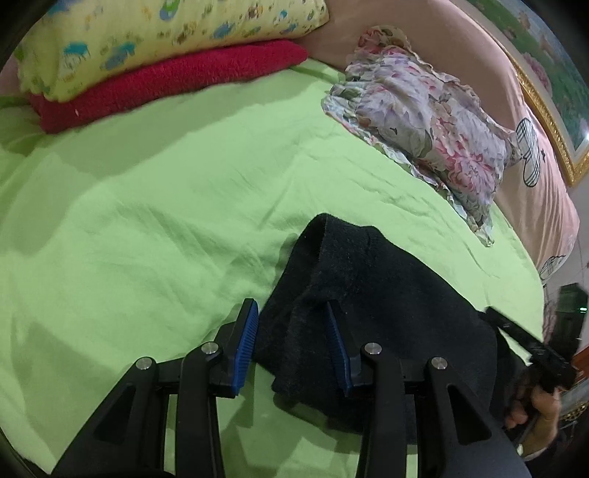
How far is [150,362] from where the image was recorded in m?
0.064

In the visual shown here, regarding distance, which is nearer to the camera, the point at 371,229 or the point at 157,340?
the point at 157,340

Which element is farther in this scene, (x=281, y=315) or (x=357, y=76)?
(x=357, y=76)

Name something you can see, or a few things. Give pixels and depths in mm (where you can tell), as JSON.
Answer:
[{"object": "floral pillow", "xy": [423, 121], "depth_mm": 298}, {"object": "pink padded headboard", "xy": [530, 191]}]

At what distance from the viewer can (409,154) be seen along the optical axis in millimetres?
342

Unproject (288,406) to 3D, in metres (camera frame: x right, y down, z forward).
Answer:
(-0.001, 0.086, 0.100)

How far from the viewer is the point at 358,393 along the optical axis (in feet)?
0.207

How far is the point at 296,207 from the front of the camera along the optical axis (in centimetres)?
17.4

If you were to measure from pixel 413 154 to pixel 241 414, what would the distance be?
431mm

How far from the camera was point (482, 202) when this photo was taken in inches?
13.35

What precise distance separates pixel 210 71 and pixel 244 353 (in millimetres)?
303

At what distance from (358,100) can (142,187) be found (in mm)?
376

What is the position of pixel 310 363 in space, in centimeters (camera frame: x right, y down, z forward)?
(1.0, 5.8, 10.3)

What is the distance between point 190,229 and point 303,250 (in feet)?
0.228

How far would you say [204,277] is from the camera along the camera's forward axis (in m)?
0.116

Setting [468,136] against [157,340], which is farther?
[468,136]

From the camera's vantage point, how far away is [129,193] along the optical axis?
11.5 centimetres

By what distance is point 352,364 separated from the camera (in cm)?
7.1
